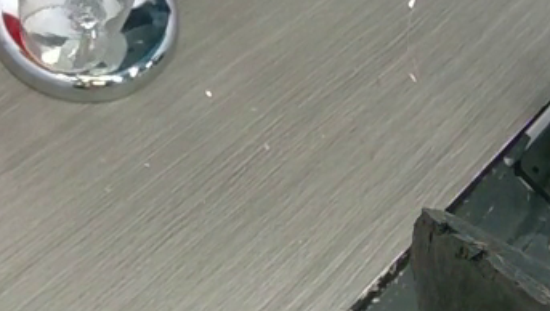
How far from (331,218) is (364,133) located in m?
0.084

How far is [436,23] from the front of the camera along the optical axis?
652mm

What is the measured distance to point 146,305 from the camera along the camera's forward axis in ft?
1.507

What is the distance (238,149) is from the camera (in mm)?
532

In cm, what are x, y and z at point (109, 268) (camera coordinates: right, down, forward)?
(-11.2, 7.6, 46.2)

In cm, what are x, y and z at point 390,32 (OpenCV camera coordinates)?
(10.2, -11.1, 62.9)

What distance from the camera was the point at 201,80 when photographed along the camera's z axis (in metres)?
0.548

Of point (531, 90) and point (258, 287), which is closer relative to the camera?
point (258, 287)

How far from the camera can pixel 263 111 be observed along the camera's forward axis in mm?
553

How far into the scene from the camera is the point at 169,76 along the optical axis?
54.1cm

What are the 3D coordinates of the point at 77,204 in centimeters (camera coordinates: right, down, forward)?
(-13.8, 3.4, 47.3)

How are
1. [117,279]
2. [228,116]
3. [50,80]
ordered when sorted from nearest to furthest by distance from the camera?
[117,279] → [50,80] → [228,116]

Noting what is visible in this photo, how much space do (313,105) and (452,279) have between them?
1.468ft

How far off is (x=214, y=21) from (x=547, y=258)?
1.082ft

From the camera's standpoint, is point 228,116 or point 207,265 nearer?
point 207,265

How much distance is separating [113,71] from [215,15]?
0.115 m

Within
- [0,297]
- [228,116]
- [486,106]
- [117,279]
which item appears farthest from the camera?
[486,106]

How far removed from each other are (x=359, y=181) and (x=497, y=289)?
44.3cm

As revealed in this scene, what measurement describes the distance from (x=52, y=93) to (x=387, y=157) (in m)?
0.268

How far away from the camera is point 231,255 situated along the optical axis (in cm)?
49.3

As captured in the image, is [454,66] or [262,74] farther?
[454,66]

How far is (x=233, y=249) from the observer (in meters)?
0.495

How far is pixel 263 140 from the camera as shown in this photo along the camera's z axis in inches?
21.30
